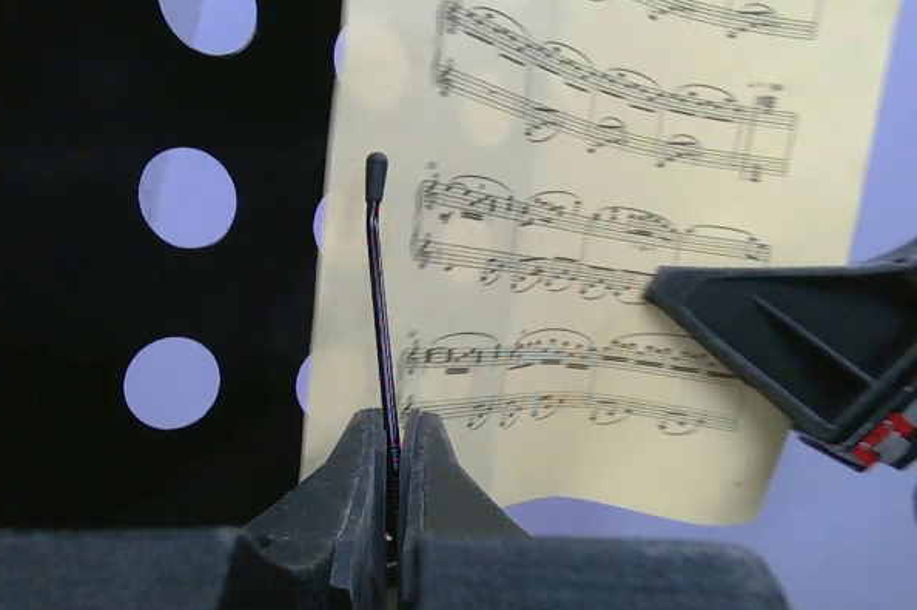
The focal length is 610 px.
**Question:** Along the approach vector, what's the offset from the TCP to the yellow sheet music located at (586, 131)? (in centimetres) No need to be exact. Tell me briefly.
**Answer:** 11 cm from the fingertips.

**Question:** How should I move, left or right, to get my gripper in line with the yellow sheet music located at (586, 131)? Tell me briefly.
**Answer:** Right, I think.

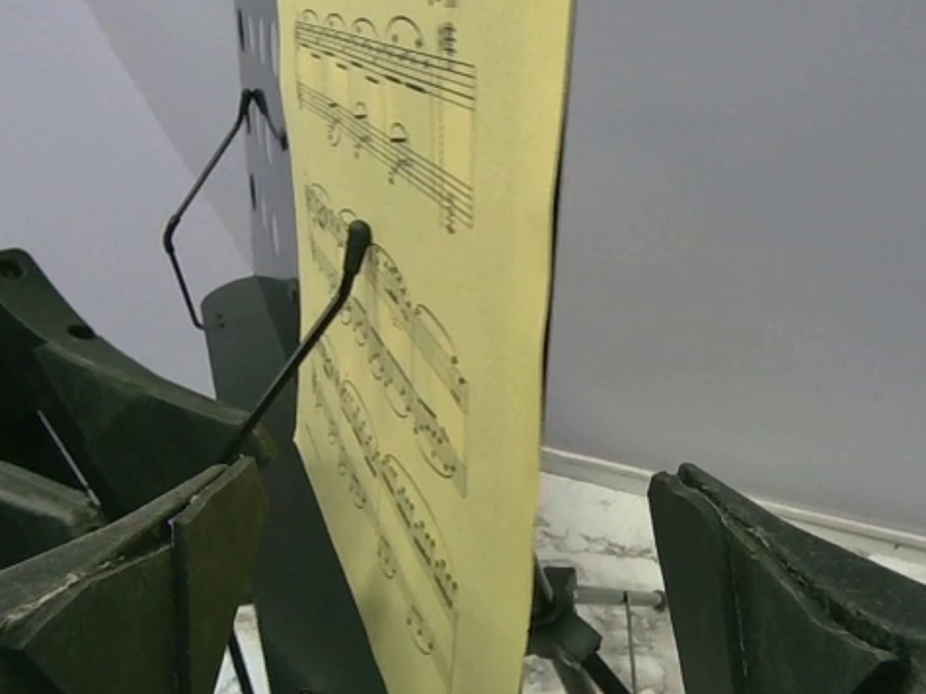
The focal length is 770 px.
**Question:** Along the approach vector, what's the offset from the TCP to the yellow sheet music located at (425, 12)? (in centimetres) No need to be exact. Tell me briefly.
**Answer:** 5 cm from the fingertips.

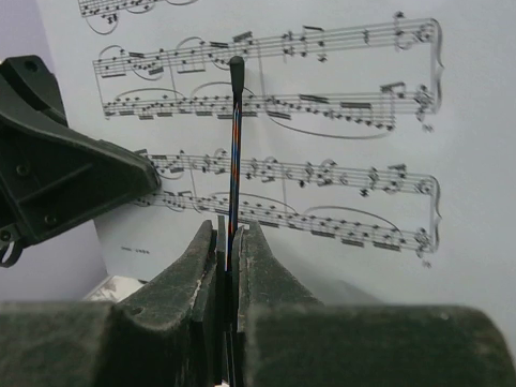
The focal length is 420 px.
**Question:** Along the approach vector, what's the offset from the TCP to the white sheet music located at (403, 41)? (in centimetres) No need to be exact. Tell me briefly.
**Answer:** 3 cm from the fingertips.

